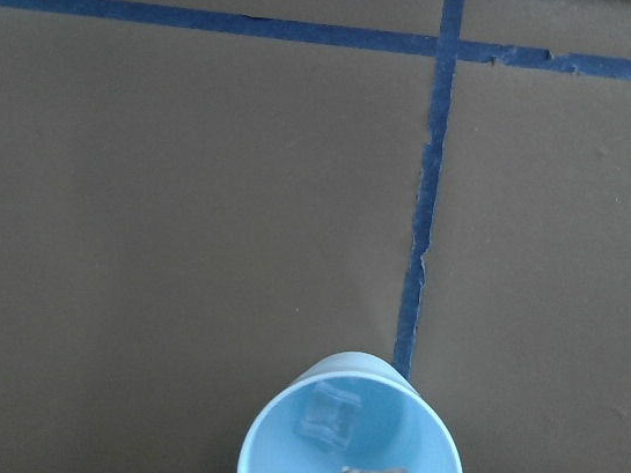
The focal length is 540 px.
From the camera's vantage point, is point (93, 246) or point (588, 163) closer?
point (588, 163)

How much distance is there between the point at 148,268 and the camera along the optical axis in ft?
0.889

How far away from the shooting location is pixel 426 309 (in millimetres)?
259

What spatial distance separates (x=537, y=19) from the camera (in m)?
0.254

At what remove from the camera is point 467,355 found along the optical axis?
25.8 centimetres

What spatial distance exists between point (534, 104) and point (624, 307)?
0.106 meters

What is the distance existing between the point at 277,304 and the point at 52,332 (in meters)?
0.116

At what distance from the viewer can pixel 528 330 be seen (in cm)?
25.5

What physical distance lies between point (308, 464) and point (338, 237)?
0.347 ft

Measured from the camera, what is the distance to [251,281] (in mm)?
266

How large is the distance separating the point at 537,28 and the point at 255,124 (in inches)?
5.66

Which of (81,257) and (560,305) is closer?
(560,305)

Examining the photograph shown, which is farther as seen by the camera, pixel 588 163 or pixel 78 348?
pixel 78 348

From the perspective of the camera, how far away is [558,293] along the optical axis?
0.254 m

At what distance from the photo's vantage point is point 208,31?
10.55 inches

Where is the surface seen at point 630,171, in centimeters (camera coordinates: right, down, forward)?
(15.0, -3.1, 25.1)

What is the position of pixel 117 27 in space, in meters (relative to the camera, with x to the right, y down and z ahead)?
(-0.099, -0.105, 0.272)

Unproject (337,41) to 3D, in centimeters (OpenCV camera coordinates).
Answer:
(1.1, -9.6, 26.3)

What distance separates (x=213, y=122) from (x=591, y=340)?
21.2 centimetres

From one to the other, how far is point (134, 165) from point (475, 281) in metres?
0.178

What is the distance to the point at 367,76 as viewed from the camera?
261 mm
